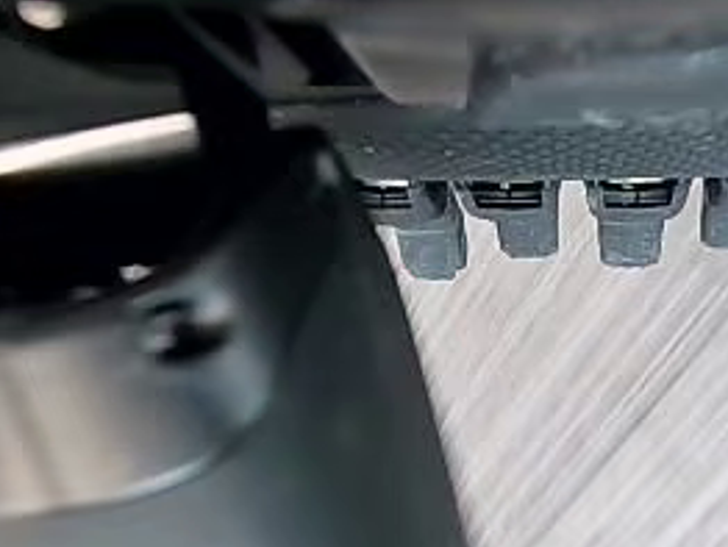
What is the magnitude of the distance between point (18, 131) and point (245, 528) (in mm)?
27

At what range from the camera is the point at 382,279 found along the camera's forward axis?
6.6 centimetres

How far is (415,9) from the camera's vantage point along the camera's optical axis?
5.6cm

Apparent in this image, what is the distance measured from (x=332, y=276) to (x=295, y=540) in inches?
0.68

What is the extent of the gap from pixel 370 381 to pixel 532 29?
2.5 centimetres

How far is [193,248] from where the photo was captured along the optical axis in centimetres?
5.1

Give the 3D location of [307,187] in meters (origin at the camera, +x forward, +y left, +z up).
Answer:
(0.060, 0.004, 0.005)

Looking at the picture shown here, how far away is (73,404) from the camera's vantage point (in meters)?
0.047

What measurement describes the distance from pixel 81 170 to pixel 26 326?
1.3 centimetres

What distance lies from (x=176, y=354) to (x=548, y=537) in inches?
28.00

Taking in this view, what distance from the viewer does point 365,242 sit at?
0.065 metres

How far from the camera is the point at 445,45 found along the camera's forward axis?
0.059 meters

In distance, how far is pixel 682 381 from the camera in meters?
0.614

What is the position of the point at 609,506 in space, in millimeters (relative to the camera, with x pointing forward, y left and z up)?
(663, -199, -194)

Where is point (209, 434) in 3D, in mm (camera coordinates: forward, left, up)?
(48, 8, -9)

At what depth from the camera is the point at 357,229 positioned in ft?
0.208

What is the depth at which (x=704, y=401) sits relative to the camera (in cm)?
60.6
